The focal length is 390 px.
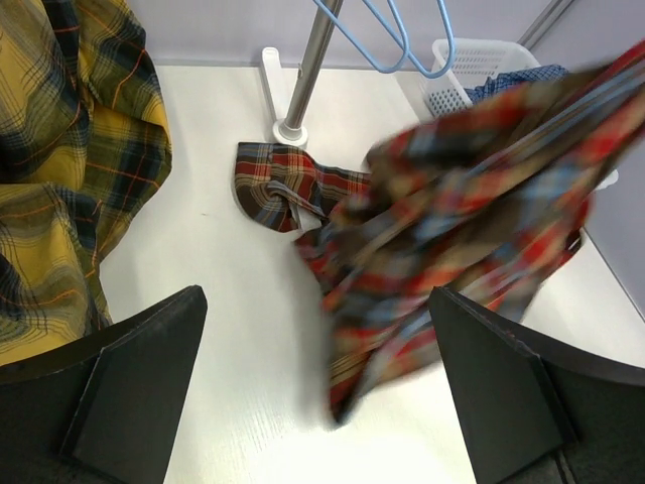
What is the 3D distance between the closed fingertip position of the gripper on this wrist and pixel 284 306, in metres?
0.354

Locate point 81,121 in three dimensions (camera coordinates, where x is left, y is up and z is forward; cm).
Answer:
(20.5, 10.5, 32.8)

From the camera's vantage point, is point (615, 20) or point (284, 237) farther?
point (615, 20)

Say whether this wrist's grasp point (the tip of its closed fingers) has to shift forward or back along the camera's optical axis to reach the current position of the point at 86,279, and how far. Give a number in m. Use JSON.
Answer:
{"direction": "forward", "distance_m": 0.141}

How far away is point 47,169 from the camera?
13.25 inches

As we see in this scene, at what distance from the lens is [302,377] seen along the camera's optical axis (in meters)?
0.463

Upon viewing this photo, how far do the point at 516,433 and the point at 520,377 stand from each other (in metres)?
0.013

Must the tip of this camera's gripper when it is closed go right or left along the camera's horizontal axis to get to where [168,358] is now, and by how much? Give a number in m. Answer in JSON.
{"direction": "left", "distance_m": 0.043}

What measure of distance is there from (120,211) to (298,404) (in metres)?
0.285

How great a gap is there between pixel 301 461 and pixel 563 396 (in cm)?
41.3

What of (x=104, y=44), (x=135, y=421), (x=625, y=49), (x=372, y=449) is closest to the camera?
(x=135, y=421)

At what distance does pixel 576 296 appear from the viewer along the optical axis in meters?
0.675

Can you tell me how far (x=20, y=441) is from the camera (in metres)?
0.060

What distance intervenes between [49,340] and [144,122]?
0.253 meters

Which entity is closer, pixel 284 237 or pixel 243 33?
pixel 284 237

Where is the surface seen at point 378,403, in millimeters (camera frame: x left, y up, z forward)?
(-66, -193, 477)

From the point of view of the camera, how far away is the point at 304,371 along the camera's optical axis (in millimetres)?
467

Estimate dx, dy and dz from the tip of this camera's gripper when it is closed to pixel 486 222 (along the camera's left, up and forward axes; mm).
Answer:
(-121, 36, 139)

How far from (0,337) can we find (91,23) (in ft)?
1.092

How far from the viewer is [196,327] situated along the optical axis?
0.139m

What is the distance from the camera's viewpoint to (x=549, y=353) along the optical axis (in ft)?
0.273

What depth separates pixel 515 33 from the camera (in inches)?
33.97

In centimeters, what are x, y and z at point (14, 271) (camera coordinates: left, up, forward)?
(19.6, -1.6, 24.6)

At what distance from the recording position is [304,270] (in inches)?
20.74

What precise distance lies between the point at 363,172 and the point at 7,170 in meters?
0.463

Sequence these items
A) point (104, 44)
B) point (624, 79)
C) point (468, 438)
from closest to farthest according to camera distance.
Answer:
point (468, 438)
point (624, 79)
point (104, 44)

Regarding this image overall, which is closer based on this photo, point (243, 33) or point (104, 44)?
point (104, 44)
